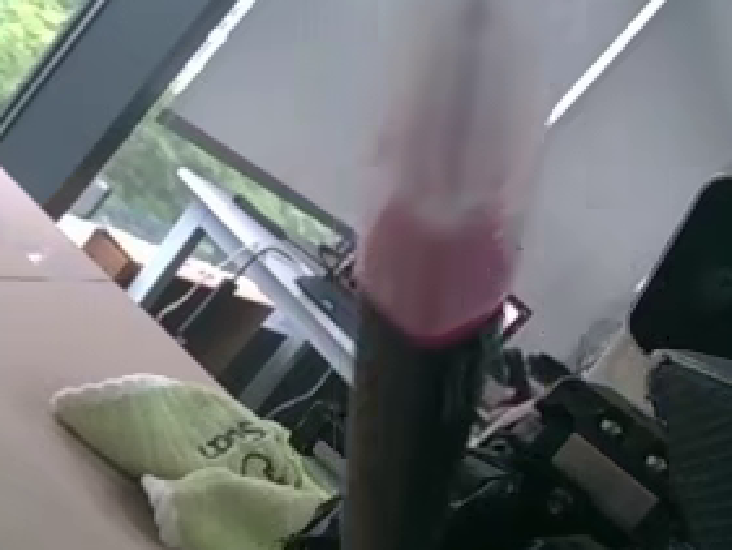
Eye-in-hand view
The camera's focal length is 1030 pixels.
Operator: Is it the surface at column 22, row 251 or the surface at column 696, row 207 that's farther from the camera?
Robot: surface at column 22, row 251
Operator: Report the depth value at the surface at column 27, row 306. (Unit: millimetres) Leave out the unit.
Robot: 552
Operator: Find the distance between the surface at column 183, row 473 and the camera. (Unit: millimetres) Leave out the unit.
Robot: 463
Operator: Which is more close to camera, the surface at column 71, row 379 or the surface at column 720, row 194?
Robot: surface at column 720, row 194
